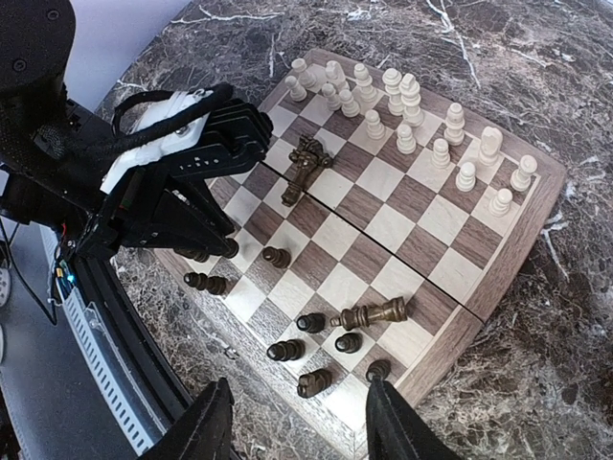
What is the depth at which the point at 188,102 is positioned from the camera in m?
0.148

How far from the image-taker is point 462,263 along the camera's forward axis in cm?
21.6

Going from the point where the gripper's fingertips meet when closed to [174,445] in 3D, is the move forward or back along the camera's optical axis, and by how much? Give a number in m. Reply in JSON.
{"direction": "back", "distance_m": 0.034}

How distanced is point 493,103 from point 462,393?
10.21 inches

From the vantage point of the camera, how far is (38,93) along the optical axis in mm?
94

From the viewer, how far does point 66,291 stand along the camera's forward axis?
1.389 ft

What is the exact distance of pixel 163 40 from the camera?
1.716 ft

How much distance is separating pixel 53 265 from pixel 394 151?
55.3 centimetres

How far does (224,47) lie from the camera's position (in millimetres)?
433

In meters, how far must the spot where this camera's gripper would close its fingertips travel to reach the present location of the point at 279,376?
0.166

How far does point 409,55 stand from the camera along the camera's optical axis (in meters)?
0.310

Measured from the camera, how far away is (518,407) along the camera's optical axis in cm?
18.9

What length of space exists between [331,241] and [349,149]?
0.082 m

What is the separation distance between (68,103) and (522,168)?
29.5 centimetres

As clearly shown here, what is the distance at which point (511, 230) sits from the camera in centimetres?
20.7

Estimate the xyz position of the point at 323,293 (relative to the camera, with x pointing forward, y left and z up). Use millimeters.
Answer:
(250, -20, -49)

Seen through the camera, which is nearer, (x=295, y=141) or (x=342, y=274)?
(x=342, y=274)

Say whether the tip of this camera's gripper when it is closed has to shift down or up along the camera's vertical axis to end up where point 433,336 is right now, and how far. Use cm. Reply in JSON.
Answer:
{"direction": "down", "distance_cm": 2.3}

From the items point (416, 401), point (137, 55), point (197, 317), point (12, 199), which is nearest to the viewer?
point (416, 401)

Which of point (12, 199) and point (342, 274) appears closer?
point (342, 274)

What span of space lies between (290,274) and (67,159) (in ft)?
0.606

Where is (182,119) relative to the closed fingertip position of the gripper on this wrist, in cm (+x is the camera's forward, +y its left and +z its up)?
(3.2, 4.8, 9.8)

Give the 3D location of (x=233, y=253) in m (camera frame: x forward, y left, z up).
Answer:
(0.255, 0.051, -0.018)

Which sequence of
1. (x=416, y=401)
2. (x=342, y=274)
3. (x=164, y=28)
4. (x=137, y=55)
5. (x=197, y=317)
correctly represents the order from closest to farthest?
(x=416, y=401), (x=342, y=274), (x=197, y=317), (x=164, y=28), (x=137, y=55)

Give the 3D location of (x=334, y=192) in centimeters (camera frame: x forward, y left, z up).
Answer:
(27.0, -3.1, 3.2)

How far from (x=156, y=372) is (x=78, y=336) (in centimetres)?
17.2

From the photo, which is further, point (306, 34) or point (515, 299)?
point (306, 34)
